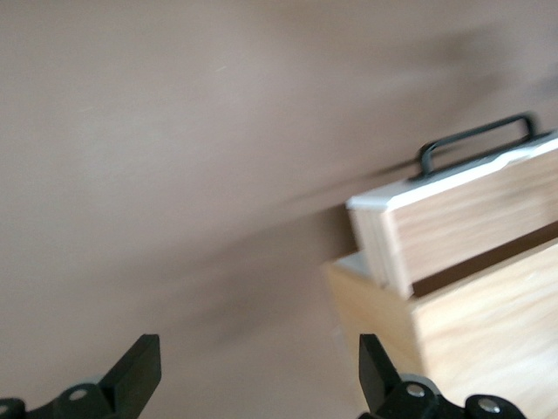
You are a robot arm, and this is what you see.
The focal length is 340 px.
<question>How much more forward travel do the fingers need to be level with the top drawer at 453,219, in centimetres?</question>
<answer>Close to 24.3 cm.</answer>
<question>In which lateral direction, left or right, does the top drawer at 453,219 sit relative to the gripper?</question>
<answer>Right, no doubt.</answer>
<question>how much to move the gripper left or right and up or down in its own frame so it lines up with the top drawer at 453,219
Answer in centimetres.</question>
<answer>It's 21.6 cm to the right and 3.4 cm up in the gripper's frame.</answer>
